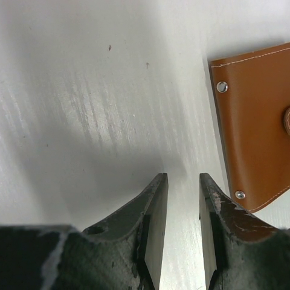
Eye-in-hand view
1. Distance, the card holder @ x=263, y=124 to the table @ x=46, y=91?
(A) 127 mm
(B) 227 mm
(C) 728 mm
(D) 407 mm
A
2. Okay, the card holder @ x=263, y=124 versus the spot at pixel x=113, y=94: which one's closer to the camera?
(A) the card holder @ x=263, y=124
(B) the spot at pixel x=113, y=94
B
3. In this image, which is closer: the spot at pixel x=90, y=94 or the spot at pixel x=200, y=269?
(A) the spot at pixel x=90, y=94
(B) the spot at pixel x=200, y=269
A
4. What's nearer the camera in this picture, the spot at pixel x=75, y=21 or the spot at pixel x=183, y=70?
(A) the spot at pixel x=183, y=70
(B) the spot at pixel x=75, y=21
B
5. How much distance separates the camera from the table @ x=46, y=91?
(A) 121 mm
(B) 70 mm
A
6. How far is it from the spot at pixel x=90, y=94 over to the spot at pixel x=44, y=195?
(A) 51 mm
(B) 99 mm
A
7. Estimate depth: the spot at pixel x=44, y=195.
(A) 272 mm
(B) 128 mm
B
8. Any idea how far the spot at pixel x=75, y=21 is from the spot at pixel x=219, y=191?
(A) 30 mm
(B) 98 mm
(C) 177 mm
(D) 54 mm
B
